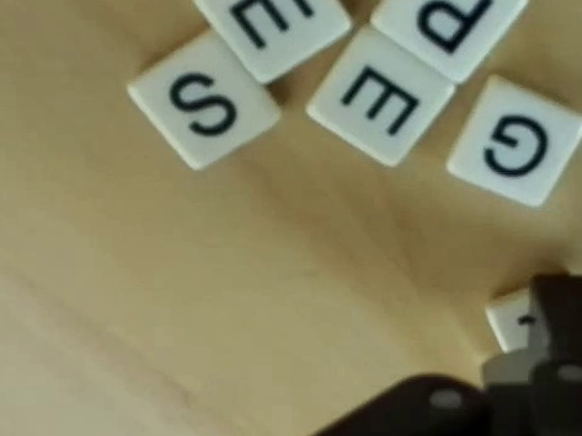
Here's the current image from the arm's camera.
In the real scene, the surface at x=457, y=38 and the surface at x=538, y=91 are separated by 1.8 centimetres, point to point.
The depth of the surface at x=457, y=38 is 14.2 centimetres.
The z-distance from the camera to the surface at x=433, y=36 is 14.3 centimetres.
Taking depth into account, the surface at x=149, y=81 and the surface at x=490, y=247 are 6.7 centimetres apart.
The distance from the surface at x=422, y=128 to the surface at x=433, y=36 is 1.6 centimetres.
Relative to the camera, the surface at x=490, y=247 sits at a depth of 16.5 centimetres.
The camera sees the surface at x=422, y=128 at a depth of 15.1 centimetres.
The photo places the surface at x=149, y=81 at a depth of 15.2 centimetres.
